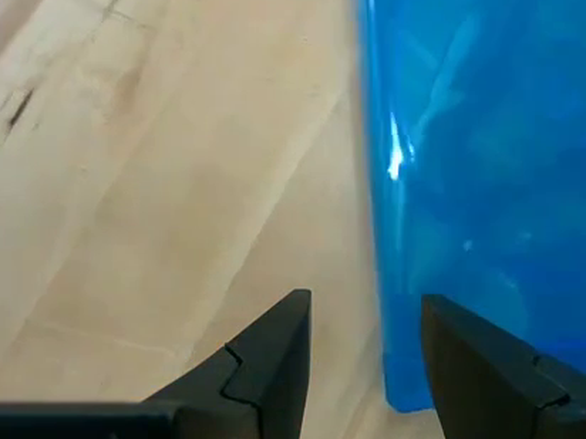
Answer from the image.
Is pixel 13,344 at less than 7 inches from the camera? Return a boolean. True
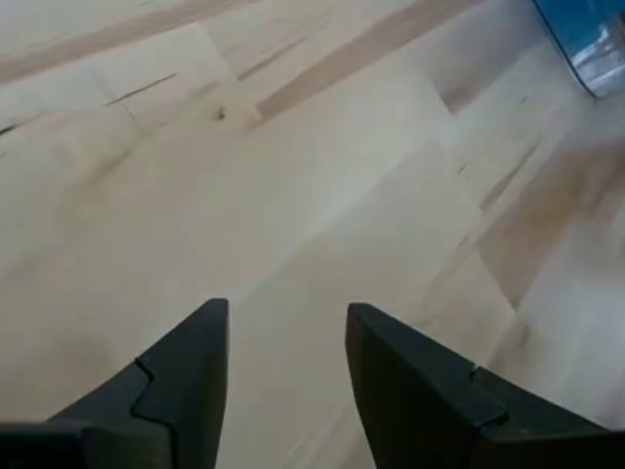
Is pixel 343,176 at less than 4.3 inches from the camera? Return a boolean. False
